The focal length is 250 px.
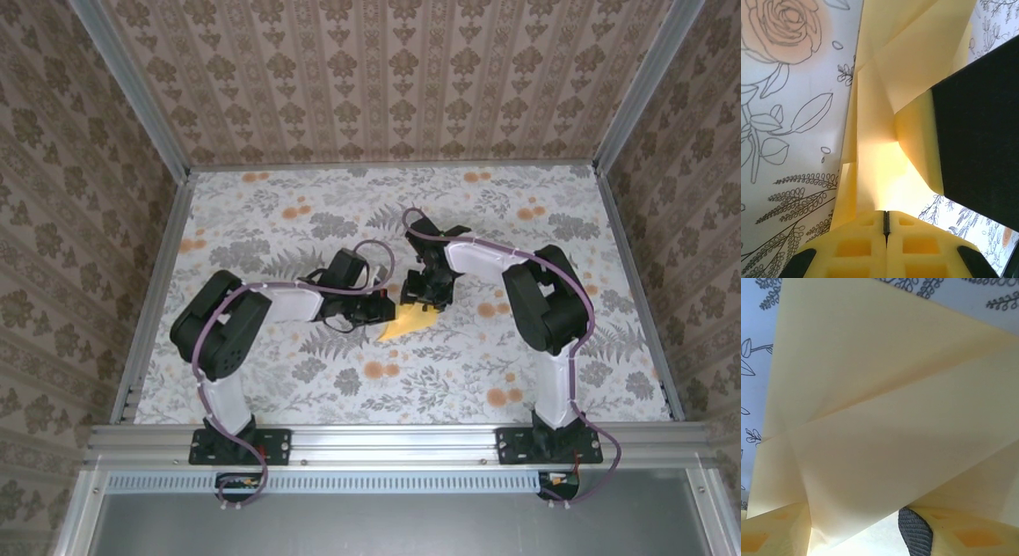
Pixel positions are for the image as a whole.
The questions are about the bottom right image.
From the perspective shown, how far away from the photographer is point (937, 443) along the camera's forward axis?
72 millimetres

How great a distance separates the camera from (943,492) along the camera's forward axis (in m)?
0.08

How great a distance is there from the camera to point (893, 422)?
7.1 centimetres

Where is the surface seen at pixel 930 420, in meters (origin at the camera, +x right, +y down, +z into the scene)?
(0.013, 0.001, 0.069)

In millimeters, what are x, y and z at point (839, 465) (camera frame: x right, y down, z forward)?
(-14, 16, 81)

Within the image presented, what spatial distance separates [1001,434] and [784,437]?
66 millimetres

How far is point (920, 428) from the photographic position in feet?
0.23

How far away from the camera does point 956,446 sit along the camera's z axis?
0.07 metres

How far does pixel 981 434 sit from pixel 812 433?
0.162 feet

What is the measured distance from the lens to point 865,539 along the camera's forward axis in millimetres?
102

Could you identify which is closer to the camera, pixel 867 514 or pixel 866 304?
pixel 866 304

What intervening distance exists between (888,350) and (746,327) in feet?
0.13

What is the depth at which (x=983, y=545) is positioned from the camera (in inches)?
2.43

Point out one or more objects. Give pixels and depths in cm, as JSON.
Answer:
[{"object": "paper", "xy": [876, 424], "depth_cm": 7.2}]

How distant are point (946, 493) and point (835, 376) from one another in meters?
0.05

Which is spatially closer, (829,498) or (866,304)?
(866,304)

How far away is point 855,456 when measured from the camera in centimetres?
7.8

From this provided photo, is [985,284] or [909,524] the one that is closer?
[985,284]
